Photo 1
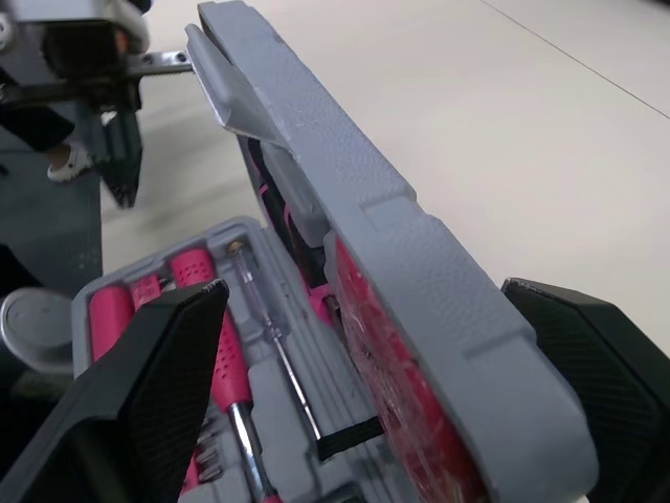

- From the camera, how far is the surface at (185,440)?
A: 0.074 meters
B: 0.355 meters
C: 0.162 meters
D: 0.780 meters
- A
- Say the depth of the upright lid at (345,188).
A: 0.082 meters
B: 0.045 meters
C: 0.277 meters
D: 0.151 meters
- A
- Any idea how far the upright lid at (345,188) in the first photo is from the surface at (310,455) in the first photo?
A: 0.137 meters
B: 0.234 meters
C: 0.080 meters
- A
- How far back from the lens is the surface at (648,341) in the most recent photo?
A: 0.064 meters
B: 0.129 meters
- A
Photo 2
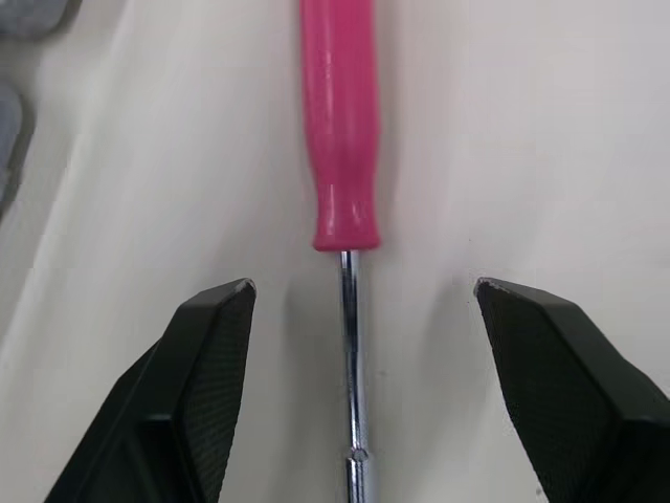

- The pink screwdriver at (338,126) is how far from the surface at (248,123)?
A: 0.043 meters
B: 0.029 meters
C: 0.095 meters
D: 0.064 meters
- B
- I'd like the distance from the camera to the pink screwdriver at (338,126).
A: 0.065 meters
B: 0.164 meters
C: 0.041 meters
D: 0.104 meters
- D
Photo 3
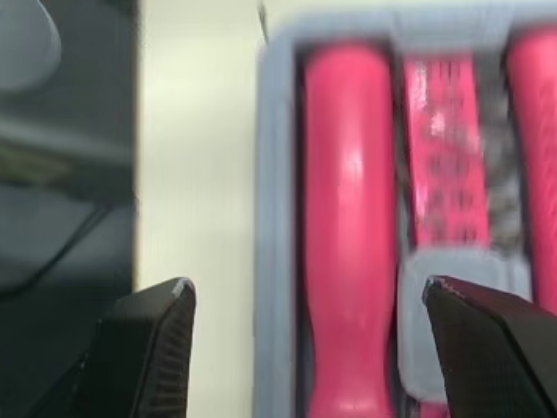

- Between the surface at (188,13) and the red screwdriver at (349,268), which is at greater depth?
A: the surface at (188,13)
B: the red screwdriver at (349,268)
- A
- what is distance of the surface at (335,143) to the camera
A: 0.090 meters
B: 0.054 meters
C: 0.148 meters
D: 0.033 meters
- C
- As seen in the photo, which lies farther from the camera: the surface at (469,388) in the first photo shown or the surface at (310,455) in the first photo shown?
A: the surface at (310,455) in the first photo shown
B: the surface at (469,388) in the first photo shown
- A
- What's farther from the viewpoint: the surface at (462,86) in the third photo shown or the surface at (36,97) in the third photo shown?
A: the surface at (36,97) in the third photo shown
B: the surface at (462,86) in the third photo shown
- A
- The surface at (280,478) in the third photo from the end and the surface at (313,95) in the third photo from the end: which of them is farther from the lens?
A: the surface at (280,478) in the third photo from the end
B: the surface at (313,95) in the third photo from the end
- A
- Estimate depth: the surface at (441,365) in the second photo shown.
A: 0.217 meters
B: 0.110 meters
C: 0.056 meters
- B
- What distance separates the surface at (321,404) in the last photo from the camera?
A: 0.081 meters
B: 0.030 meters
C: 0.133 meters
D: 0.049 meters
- C
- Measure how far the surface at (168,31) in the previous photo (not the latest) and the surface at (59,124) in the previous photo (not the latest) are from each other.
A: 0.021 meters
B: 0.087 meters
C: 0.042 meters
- C
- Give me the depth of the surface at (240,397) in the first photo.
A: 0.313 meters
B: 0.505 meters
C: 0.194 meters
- C
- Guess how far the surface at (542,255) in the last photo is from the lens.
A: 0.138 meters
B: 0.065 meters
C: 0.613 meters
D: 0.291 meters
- A
